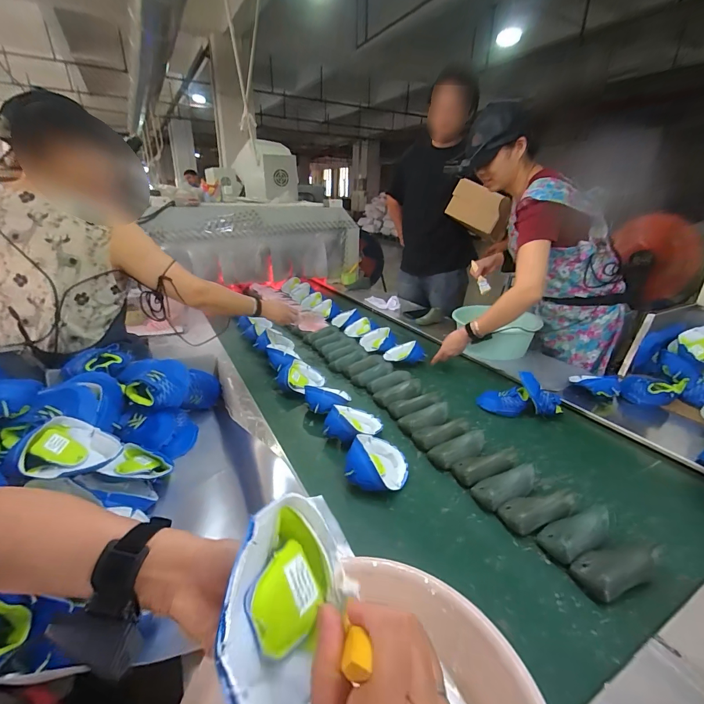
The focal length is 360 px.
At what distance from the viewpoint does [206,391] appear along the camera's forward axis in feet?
3.04

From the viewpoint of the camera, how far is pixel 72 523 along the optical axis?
318mm

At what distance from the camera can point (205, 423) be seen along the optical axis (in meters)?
0.89

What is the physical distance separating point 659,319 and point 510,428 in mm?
829

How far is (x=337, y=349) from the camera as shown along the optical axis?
1347mm

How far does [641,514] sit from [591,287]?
766mm

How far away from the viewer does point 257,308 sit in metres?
1.27

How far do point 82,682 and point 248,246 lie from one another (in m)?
1.96

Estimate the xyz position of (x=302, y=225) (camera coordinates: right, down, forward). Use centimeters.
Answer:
(-30.6, -77.8, 223.9)

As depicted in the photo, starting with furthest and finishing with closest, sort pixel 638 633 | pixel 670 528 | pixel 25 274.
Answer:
pixel 25 274 → pixel 670 528 → pixel 638 633

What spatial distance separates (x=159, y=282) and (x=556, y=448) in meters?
1.15

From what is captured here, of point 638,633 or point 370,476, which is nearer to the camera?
point 638,633

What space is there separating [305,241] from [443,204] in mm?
891

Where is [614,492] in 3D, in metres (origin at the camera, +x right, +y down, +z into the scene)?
(0.548, 0.294, 0.760)

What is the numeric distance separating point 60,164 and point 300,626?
54.69 inches

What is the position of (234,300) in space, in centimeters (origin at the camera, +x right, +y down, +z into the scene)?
(-36.8, -16.3, 114.3)

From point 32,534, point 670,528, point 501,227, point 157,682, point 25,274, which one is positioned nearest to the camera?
point 32,534

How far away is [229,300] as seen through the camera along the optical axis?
114.6 centimetres

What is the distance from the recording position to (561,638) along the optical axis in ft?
1.66

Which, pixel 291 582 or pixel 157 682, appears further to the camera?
pixel 157 682

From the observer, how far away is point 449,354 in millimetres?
1240

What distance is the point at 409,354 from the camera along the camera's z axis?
4.260 feet

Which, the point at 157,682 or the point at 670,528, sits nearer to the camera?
the point at 157,682
